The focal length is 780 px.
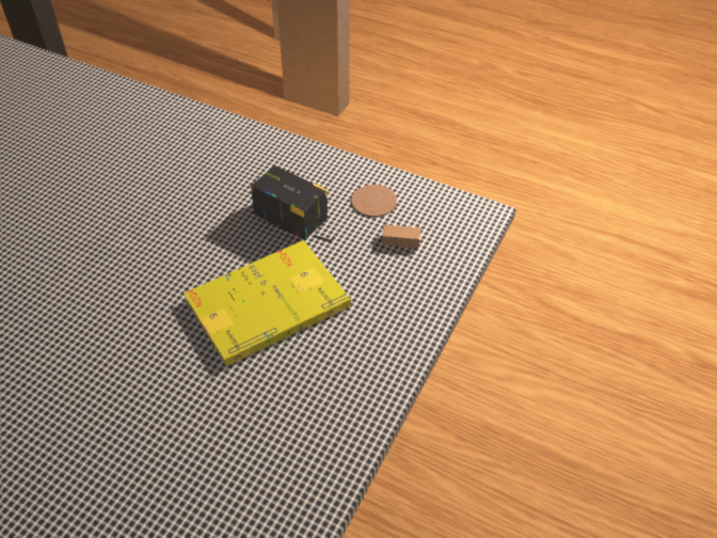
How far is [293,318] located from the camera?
4.199 feet

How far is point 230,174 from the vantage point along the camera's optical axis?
154.3 cm

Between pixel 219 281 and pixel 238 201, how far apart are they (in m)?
0.22

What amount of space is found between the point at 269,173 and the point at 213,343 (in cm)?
35.2

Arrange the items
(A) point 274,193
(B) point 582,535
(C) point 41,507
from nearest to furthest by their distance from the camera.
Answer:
1. (C) point 41,507
2. (A) point 274,193
3. (B) point 582,535

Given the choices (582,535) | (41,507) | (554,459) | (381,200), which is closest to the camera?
(41,507)

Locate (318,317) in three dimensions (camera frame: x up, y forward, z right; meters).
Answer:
(-0.081, 1.292, -0.067)

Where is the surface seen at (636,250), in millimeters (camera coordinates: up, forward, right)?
(58, 2445, 868)

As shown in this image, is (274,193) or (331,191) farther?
(331,191)

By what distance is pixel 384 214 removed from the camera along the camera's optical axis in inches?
57.75

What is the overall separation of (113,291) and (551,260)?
1.48 m

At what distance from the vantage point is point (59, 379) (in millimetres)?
1219

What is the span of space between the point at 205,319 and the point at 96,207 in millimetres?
379

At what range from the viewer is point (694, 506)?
6.190 feet

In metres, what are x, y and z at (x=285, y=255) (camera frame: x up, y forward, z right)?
(0.024, 1.373, -0.130)

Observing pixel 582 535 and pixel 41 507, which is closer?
pixel 41 507

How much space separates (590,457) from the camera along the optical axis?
77.54 inches

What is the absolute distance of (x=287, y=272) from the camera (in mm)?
1347

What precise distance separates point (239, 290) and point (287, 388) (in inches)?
8.05

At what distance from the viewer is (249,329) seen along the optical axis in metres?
1.26

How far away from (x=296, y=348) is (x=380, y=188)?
407 millimetres

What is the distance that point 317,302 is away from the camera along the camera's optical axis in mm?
1303

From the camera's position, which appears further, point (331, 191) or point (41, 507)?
point (331, 191)
